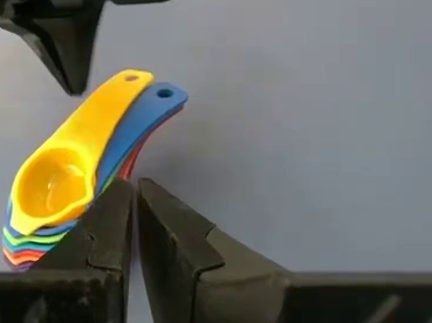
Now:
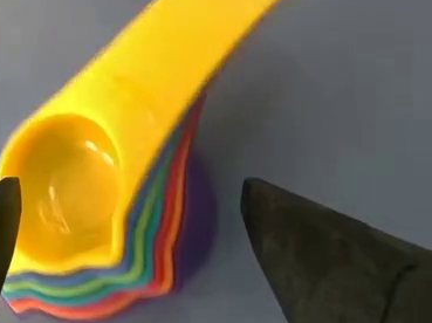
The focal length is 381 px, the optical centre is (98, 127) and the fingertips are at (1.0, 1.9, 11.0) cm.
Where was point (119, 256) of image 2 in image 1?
[90, 199]
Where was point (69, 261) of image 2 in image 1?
[63, 210]
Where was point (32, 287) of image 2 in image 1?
[31, 239]
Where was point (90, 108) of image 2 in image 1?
[67, 140]
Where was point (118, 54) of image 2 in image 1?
[79, 113]
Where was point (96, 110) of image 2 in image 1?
[71, 141]
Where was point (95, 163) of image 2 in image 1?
[70, 175]
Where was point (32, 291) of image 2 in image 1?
[31, 243]
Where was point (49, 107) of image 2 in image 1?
[44, 145]
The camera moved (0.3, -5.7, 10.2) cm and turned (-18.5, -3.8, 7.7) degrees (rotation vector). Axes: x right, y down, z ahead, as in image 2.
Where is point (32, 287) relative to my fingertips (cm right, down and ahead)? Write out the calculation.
Same point in image 1: (31, 239)
Lens distortion: small
Corrected for the turn = (31, 239) rotated by (18.5, 3.8, -7.7) degrees = (66, 119)
Disparity in y = 119 − 287 = -168 px
Pixels from centre = 119 − 127 = -8 px
Depth = (focal length × move down − pixels from centre × move ahead) / disparity = (381 × (-5.7) − (-8) × 10.2) / (-168) = (-2171.7 − (-81.6)) / (-168) = -2090.1 / (-168) = 12.4 cm
Right of the camera = (x − centre x) × depth / focal length = (32 − 98) × 12.4 / 381 = -2.1 cm
Down from the camera = (y − centre y) × depth / focal length = (287 − 127) × 12.4 / 381 = 5.2 cm
Offset = (right, down, depth) − fingertips = (-2.1, 5.2, 12.4) − (1.0, 1.9, 11.0) = (-3.1, 3.3, 1.4) cm
Would the fingertips close on that exact spot? no
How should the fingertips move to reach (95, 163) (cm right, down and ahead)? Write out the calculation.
Same point in image 1: (70, 175)
Lens distortion: small
Corrected for the turn = (70, 175) rotated by (18.5, 3.8, -7.7) degrees = (94, 53)
Disparity in y = 53 − 163 = -110 px
Pixels from centre = 53 − 127 = -74 px
Depth = (focal length × move down − pixels from centre × move ahead) / disparity = (381 × (-5.7) − (-74) × 10.2) / (-110) = (-2171.7 − (-754.8)) / (-110) = -1416.9 / (-110) = 12.9 cm
Right of the camera = (x − centre x) × depth / focal length = (95 − 98) × 12.9 / 381 = -0.1 cm
Down from the camera = (y − centre y) × depth / focal length = (163 − 127) × 12.9 / 381 = 1.2 cm
Offset = (right, down, depth) − fingertips = (-0.1, 1.2, 12.9) − (1.0, 1.9, 11.0) = (-1.1, -0.7, 1.9) cm
Would the fingertips close on that exact spot? no
